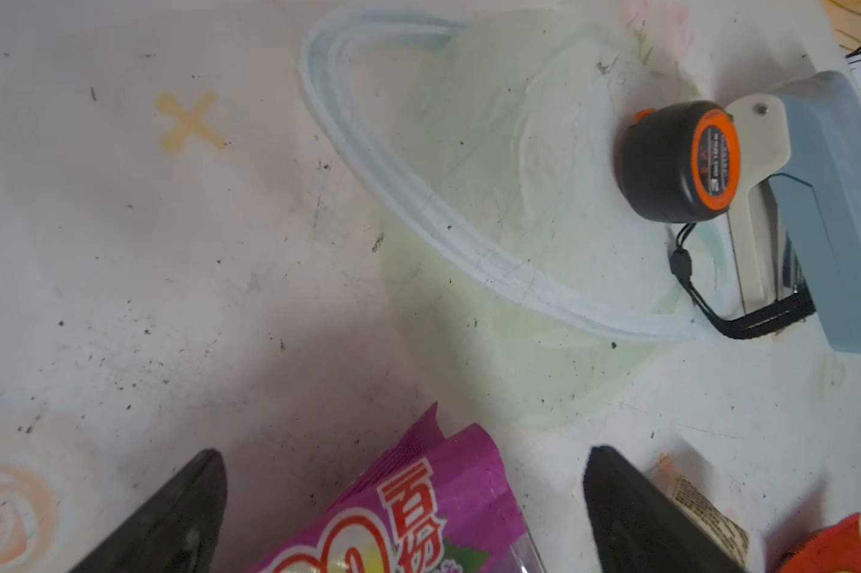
(1) distance from camera to the purple plastic packet near (409,534) (mm)?
Solution: 119
(2) Relative to the gripper's current aim, how far over and up or down is the purple plastic packet near (409,534) (mm)? Use signs: + is right and down.
Solution: (+1, +37)
